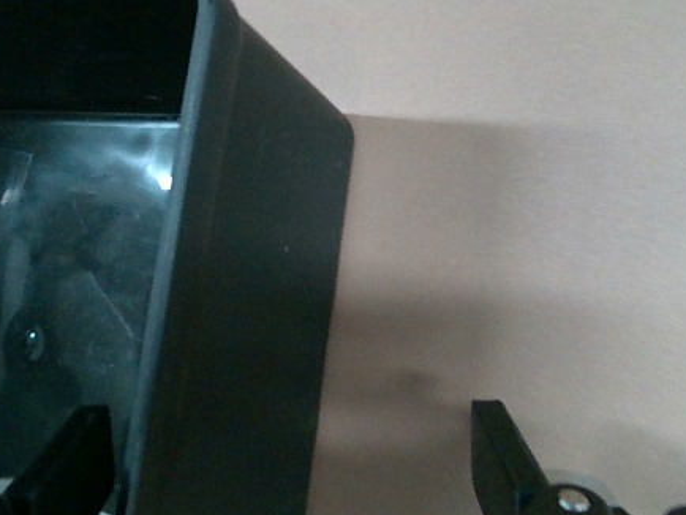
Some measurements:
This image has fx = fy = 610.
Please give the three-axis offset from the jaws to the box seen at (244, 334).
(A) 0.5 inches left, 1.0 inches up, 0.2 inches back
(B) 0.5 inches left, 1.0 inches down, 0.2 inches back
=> A
